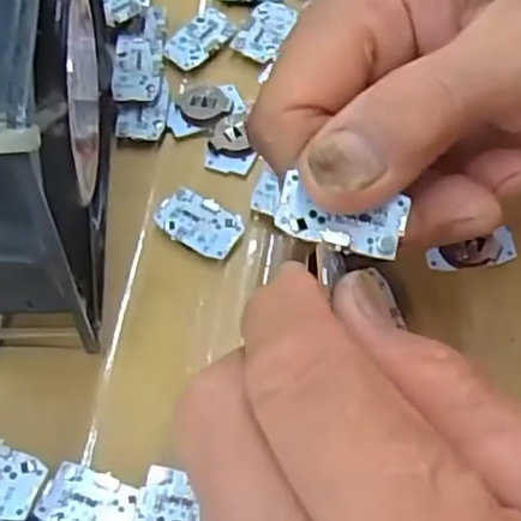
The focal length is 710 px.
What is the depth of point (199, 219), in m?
0.24
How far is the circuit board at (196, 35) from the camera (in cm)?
28.0
